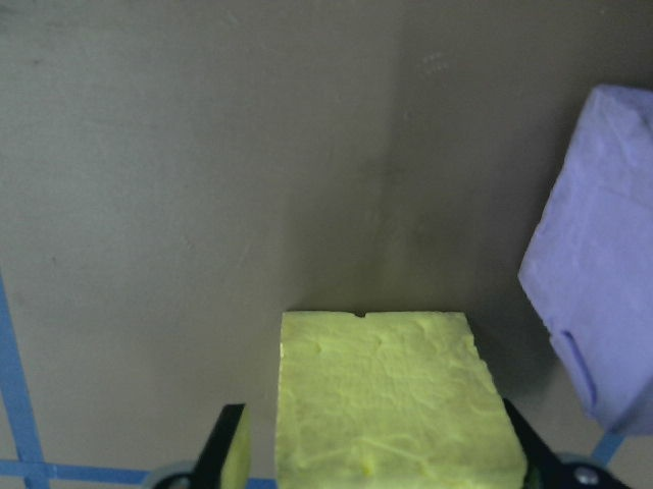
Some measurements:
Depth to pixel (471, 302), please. around 6 in
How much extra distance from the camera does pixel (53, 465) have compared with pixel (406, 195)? around 2 in
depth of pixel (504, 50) around 5 in
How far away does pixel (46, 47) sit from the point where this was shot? around 5 in
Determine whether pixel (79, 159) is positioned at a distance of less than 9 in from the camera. yes
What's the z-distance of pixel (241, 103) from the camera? around 5 in
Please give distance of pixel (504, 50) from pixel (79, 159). around 5 in
